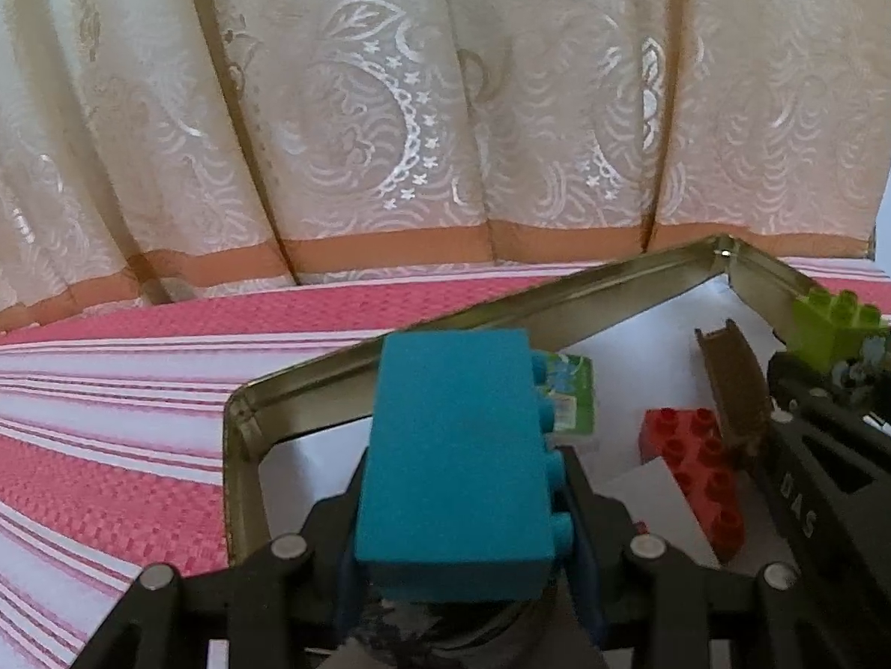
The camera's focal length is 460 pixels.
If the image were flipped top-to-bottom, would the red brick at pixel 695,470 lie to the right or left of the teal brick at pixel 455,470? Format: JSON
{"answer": "right"}
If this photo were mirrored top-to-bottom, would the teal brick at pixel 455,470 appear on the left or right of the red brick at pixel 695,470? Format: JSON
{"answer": "left"}
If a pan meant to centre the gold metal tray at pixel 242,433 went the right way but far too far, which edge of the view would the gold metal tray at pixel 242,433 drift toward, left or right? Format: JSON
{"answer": "right"}
